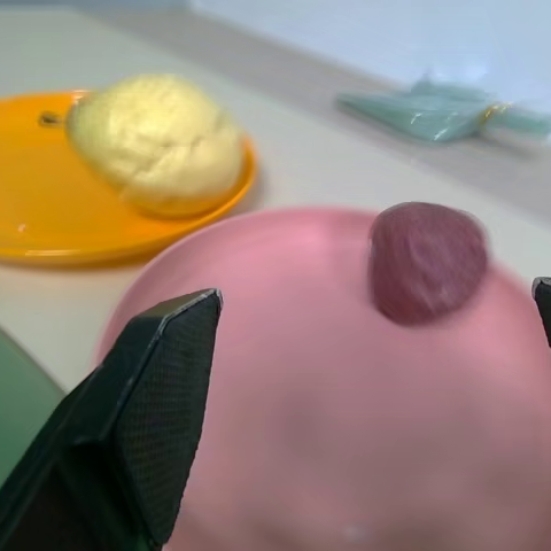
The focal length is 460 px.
Is there a ball in view? Reply YES or NO.
Answer: YES
